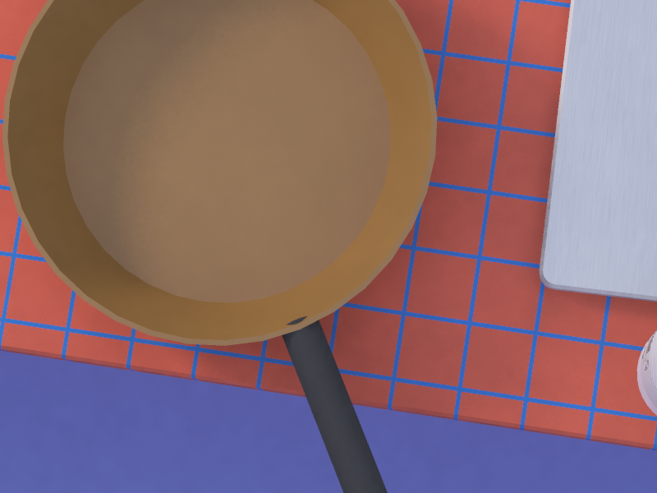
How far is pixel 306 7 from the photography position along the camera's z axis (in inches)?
57.74

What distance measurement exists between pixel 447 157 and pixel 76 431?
699mm

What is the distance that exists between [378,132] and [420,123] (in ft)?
0.129

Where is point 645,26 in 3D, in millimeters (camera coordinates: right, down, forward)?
(177, -122, 1444)

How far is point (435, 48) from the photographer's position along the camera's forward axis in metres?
1.463

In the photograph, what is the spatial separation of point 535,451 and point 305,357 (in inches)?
26.59

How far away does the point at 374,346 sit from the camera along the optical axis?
1447mm

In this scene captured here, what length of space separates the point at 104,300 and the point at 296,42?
0.604 ft

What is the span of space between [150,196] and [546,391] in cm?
24.8

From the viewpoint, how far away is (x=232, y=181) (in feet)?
4.785

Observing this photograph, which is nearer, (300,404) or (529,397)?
(529,397)

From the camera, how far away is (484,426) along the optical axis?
6.727 feet

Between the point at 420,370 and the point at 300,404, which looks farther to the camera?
the point at 300,404

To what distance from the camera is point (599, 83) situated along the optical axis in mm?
1442

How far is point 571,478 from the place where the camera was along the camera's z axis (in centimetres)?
204.2

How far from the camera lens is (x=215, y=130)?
1.462 m

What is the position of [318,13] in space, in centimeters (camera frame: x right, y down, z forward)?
(-0.6, -13.2, 146.6)

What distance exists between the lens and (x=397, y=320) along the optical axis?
144.8 centimetres

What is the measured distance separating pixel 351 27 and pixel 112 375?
2.231ft

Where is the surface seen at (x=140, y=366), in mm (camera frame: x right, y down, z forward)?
(-106, 68, 1455)

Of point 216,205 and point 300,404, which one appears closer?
point 216,205
